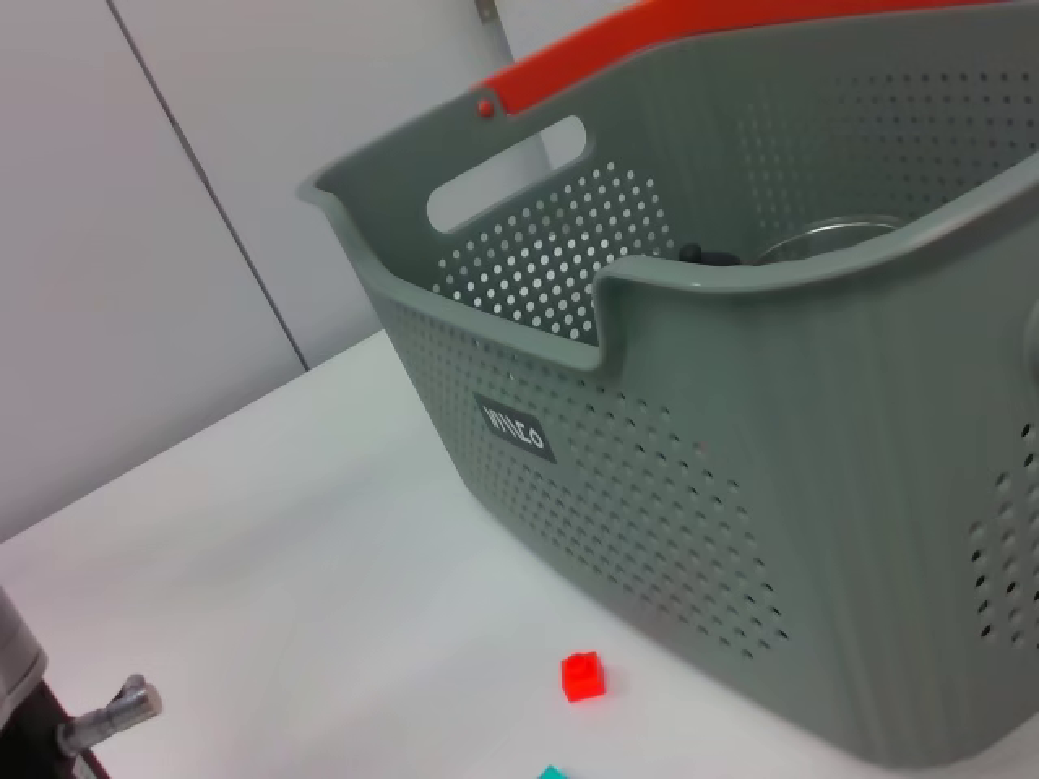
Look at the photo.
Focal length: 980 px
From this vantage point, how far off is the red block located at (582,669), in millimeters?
It's 396 mm away.

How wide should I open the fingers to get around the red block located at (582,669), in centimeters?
1.7 cm

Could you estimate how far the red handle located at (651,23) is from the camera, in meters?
Somewhere near 0.553 m.

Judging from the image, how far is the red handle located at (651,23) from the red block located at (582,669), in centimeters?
Straight line: 35.8 cm.

